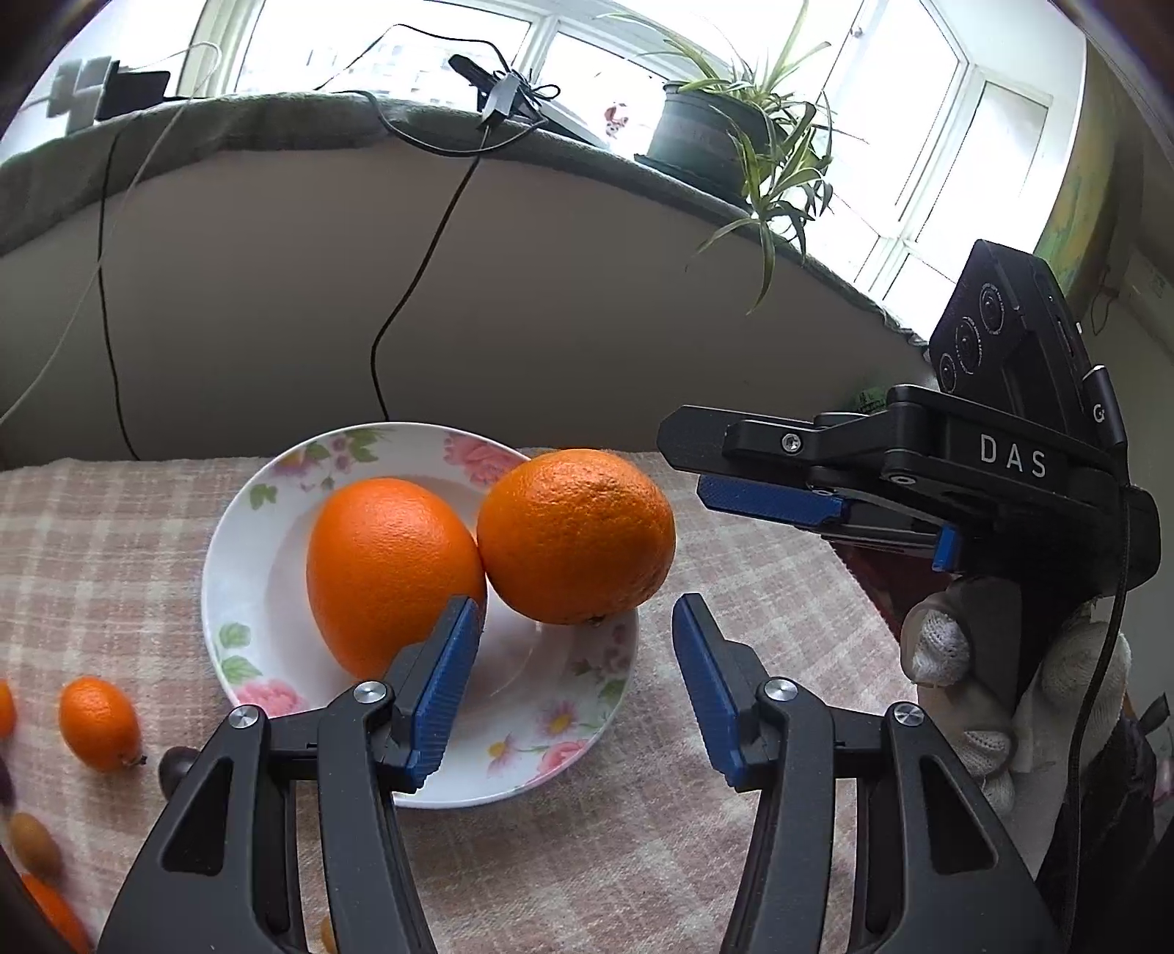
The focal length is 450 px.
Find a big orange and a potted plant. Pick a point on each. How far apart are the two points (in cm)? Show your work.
Big orange: pixel (577, 534), depth ≈ 13.5 cm
Potted plant: pixel (743, 120), depth ≈ 30.9 cm
Difference across the image ≈ 40.5 cm
Depth difference = 30.9 − 13.5 = 17.4 cm
Straight-line distance = √(difference across the image² + depth difference²) = √(40.5² + 17.4²) = 44.1 cm
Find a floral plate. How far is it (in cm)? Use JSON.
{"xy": [544, 693], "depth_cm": 16.2}
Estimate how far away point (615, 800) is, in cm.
15.3
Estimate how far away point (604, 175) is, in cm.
28.9
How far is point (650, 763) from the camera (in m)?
0.170
